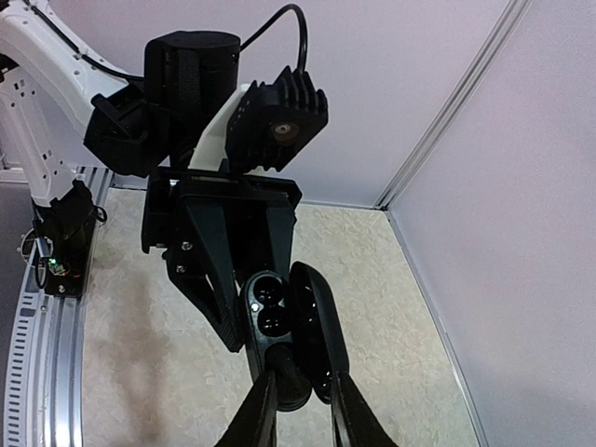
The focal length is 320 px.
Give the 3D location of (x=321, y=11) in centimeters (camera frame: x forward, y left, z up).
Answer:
(46.8, -3.9, 36.6)

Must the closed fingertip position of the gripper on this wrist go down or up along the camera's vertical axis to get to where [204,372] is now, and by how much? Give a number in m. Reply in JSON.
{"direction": "down", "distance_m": 0.177}

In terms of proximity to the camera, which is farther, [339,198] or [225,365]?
[339,198]

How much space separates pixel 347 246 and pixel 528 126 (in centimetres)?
48.3

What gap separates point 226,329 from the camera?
0.482 ft

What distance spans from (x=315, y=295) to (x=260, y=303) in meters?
0.026

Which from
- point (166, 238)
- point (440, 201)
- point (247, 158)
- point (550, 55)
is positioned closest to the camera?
point (247, 158)

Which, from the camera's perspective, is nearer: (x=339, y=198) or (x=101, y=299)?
(x=101, y=299)

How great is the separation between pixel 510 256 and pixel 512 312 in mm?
113

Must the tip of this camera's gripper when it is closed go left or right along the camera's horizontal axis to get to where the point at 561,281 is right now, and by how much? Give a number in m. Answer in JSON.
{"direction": "right", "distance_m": 0.469}

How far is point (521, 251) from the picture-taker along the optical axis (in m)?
0.515

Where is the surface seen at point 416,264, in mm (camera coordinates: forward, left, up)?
(787, -306, -111)

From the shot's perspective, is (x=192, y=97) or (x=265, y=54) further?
(x=265, y=54)

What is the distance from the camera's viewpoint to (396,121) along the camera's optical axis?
27.58 inches

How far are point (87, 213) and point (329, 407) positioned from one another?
0.493m

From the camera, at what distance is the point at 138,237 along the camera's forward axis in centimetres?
54.5

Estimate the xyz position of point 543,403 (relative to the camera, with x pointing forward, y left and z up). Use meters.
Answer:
(0.409, -0.463, -0.344)

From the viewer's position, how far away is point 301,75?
0.131 meters

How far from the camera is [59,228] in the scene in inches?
14.47

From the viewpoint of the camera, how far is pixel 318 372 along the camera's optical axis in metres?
0.122

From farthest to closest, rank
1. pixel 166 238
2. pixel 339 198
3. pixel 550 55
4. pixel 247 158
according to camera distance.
pixel 339 198 > pixel 550 55 > pixel 166 238 > pixel 247 158

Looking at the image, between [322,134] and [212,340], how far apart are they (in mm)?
479

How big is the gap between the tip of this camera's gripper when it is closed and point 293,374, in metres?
0.032

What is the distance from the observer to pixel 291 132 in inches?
5.67

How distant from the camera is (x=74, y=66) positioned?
0.708ft

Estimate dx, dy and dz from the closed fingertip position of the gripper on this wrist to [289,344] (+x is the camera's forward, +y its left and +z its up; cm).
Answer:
(4.2, 0.6, -0.2)

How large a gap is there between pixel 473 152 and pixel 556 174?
215 millimetres
